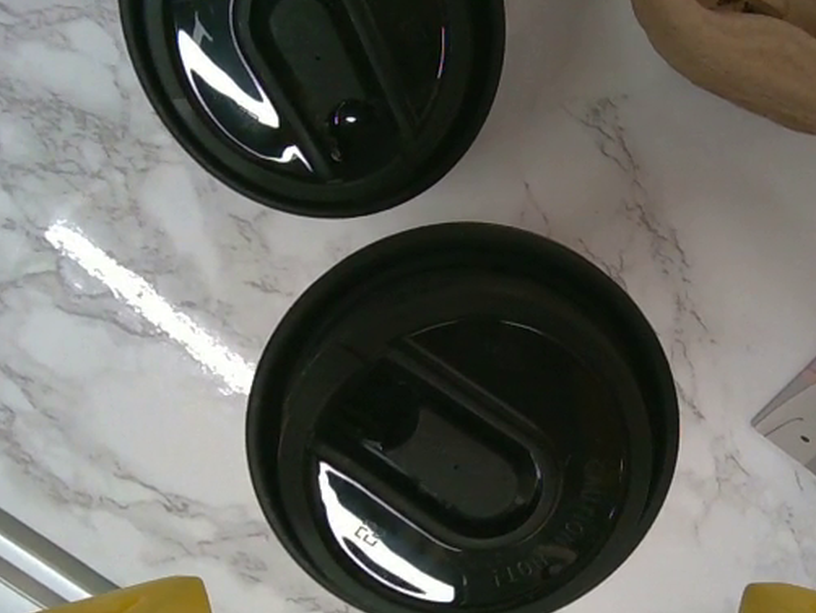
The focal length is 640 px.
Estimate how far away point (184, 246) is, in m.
0.225
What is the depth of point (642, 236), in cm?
23.0
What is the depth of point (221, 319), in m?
0.232
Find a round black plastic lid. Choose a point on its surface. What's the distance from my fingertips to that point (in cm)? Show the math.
Where the fingertips would meet: at (475, 611), depth ≈ 9.3 cm
Round black plastic lid: at (329, 91), depth ≈ 14.5 cm
Forward = object depth − fingertip depth = 14.5 − 9.3 = 5.2 cm
Right of the fingertips ≈ -3.3 cm
Down from the fingertips ≈ -9.8 cm
Distance = √(forward² + right² + down²) = √(5.2² + (-3.3)² + (-9.8)²) = 11.6 cm
